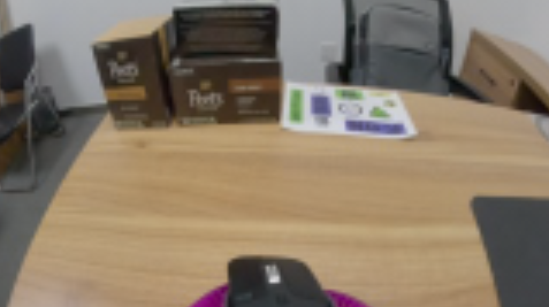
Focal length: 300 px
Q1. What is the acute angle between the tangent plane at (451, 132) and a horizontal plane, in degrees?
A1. Around 0 degrees

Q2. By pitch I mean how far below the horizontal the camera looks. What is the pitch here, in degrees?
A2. Around 41 degrees

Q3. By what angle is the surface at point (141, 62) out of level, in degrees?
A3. Around 89 degrees

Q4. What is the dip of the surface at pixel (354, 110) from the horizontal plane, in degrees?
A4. Around 2 degrees

